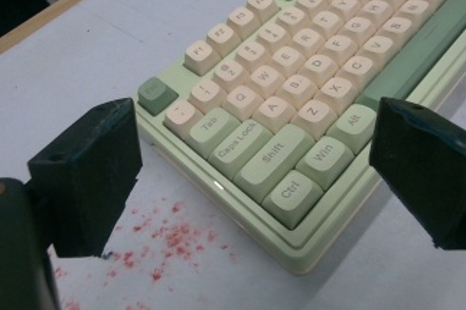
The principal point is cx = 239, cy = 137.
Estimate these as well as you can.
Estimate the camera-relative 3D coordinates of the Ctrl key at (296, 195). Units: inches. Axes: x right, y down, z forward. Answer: 0.9, 1.0, 5.3
